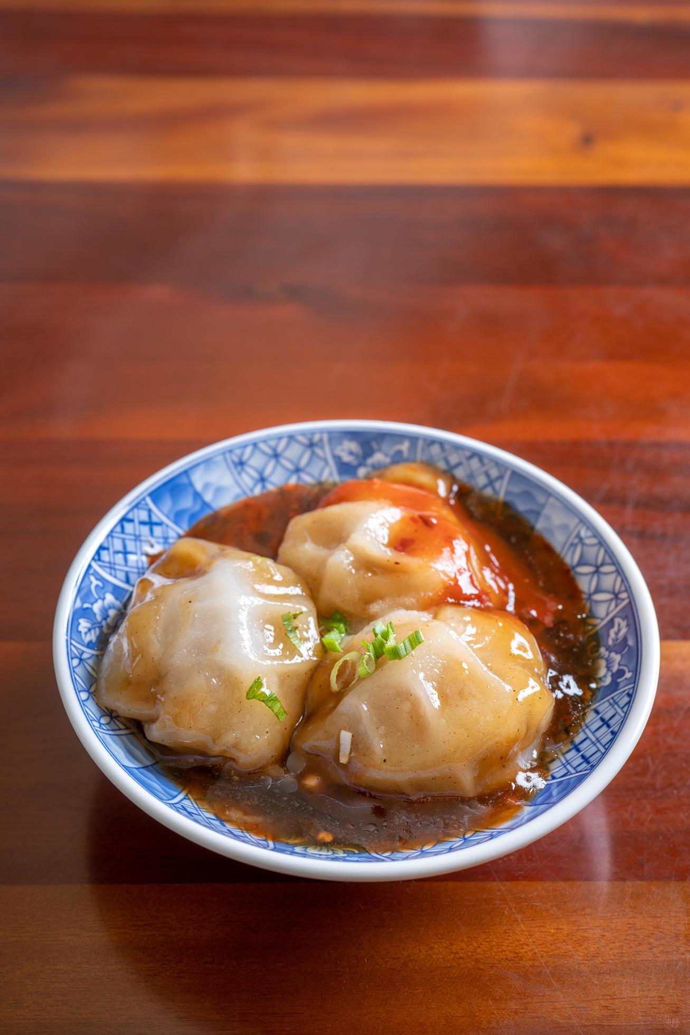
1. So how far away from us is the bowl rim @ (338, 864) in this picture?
32.5 centimeters
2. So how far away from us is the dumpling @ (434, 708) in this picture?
35.1 centimeters
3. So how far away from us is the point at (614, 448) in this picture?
49.7 centimeters
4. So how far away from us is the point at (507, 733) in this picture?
35.3 centimeters
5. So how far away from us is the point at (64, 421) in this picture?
50.3 centimeters
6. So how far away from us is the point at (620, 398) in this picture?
51.8 centimeters
